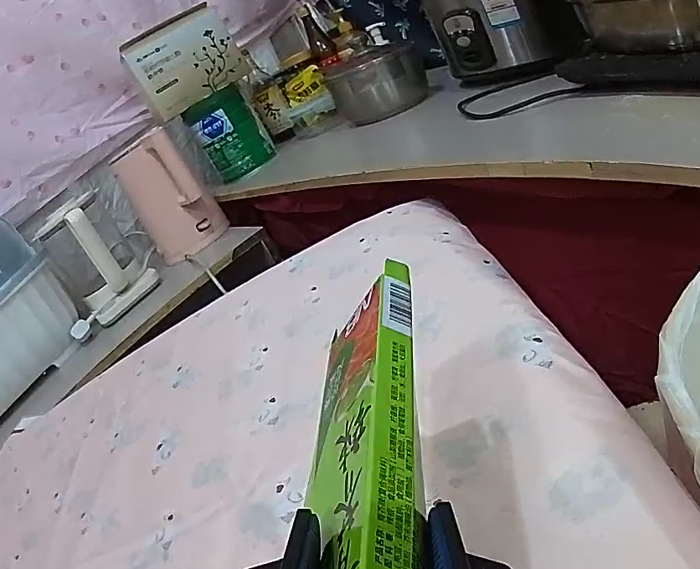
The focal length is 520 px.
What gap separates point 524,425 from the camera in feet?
0.77

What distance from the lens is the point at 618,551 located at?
159mm

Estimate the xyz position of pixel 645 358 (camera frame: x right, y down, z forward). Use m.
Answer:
(0.388, 0.081, 0.599)

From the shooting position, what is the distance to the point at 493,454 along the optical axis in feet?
0.76

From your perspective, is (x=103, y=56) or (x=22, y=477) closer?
(x=22, y=477)

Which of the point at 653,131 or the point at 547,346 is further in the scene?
the point at 653,131

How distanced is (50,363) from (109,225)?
26.6 centimetres

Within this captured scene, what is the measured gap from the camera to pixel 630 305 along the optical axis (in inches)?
22.56

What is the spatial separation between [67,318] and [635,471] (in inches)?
34.93

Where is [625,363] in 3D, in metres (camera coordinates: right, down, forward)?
(0.376, 0.094, 0.634)

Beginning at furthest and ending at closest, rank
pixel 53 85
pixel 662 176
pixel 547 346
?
1. pixel 53 85
2. pixel 662 176
3. pixel 547 346

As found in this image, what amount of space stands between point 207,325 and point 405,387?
435mm

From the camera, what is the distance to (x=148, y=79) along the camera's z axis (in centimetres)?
89.6

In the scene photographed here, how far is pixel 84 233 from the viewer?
0.79 meters

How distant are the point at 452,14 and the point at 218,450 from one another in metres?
0.72

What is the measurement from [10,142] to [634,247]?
1095mm

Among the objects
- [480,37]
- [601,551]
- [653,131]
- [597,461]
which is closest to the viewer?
[601,551]

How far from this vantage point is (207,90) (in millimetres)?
957

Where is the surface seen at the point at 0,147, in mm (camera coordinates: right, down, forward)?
(-702, -320, 863)

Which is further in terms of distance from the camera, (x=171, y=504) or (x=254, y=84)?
(x=254, y=84)

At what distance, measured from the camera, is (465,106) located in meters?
0.71

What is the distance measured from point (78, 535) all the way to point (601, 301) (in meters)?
0.63

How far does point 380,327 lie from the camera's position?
155 mm
